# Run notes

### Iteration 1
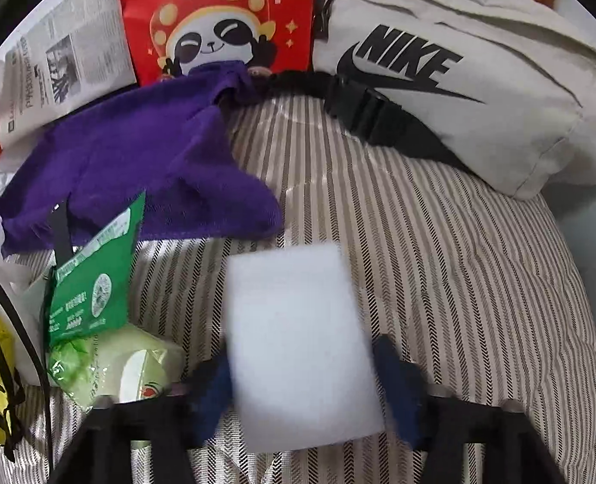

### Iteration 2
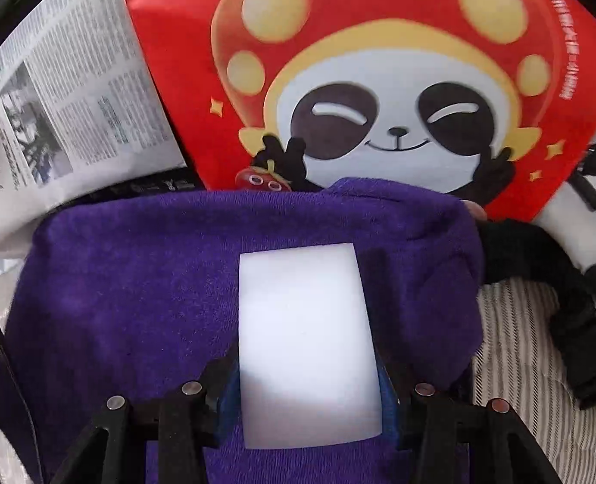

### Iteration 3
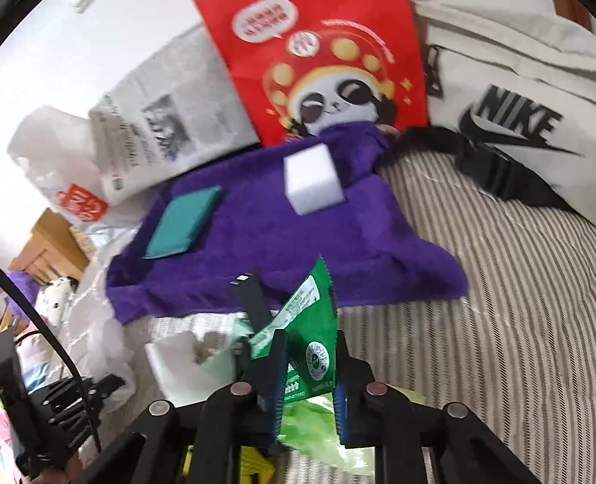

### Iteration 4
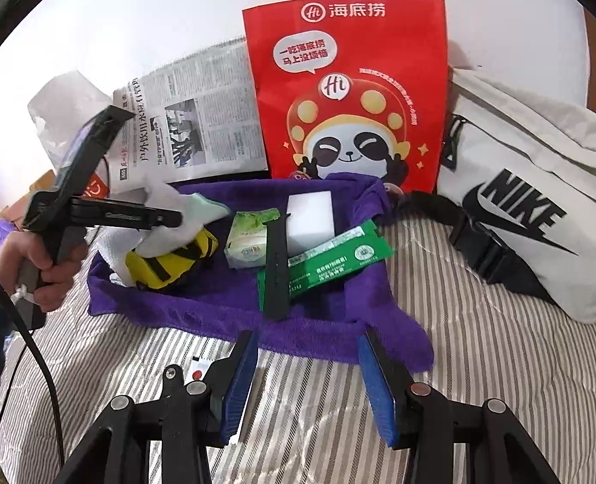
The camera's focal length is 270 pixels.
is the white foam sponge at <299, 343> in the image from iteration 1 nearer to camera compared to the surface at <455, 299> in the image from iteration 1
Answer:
yes
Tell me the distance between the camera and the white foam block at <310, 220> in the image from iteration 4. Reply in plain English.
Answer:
Depth: 27.1 centimetres.
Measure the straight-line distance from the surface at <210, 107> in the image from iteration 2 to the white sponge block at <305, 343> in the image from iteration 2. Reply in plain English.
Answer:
roughly 11.3 centimetres
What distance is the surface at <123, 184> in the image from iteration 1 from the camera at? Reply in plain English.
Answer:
The camera is 18.7 centimetres from the surface at <123, 184> in the image from iteration 1.
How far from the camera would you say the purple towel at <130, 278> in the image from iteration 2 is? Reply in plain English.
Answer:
15.3 centimetres from the camera.
